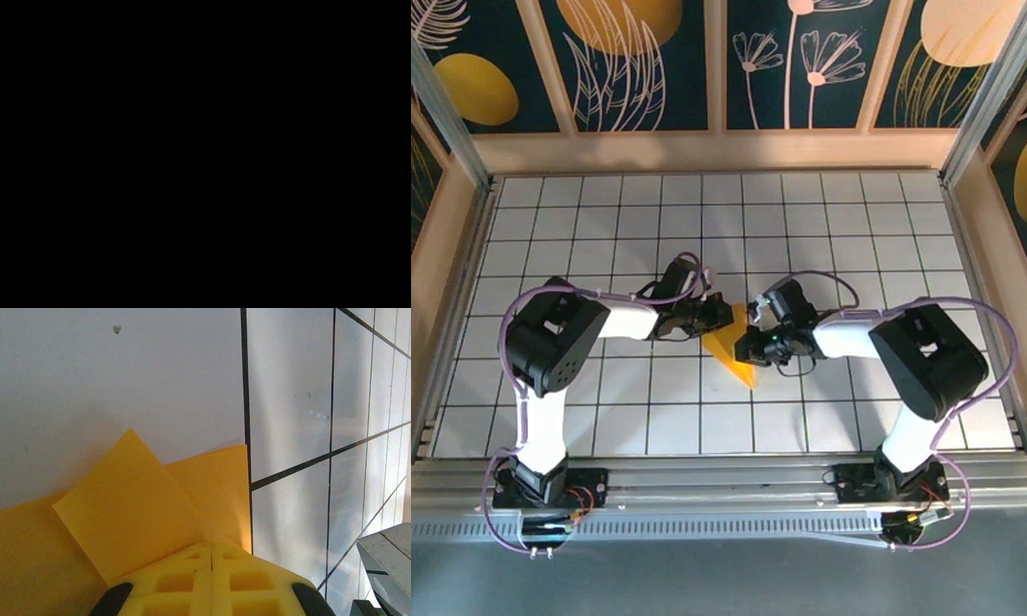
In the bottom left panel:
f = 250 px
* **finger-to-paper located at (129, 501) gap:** 4.0 centimetres.
